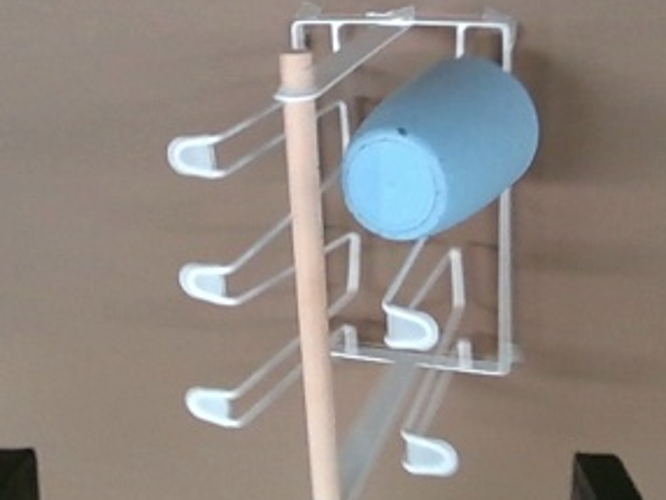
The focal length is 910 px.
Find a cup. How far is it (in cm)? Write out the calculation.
Pixel: (443, 147)
Edges: (396, 88), (479, 212)
Size in pixels = √((479 − 396)² + (212 − 88)²) = 149 px
True size ≈ 7.0 cm
Distance = focal length × true size / size in pixels = 910 × 7.0 / 149 = 42.8 cm
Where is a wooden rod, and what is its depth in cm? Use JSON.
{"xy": [306, 296], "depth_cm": 41.4}
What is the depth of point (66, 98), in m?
0.64
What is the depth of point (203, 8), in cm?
58.2
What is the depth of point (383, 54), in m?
0.55
